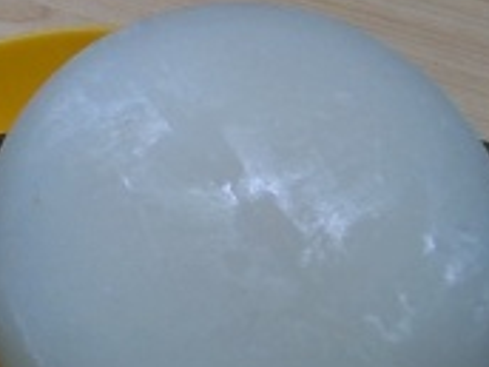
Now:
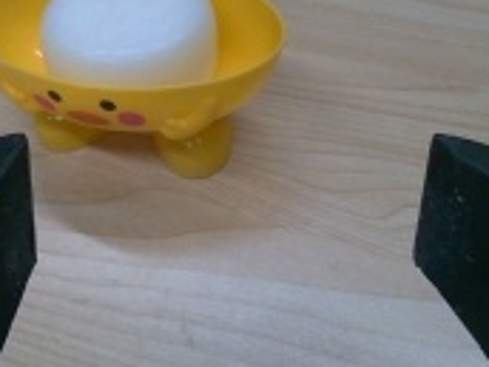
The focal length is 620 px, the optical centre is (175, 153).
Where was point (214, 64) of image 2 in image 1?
hidden
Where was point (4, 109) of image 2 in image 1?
out of view
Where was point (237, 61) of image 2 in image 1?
hidden
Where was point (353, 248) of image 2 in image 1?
out of view
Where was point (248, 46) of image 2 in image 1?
out of view
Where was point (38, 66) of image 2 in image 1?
out of view
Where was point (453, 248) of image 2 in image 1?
on the gripper
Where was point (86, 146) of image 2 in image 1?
out of view
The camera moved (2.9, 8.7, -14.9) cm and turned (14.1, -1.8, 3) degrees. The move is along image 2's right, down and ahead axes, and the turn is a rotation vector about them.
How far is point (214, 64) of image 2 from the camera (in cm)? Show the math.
In image 1: hidden, so can't triangulate
Depth by eye ≈ 23.5 cm
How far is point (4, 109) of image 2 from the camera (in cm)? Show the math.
In image 1: out of view, so can't triangulate
Depth by eye ≈ 29.2 cm
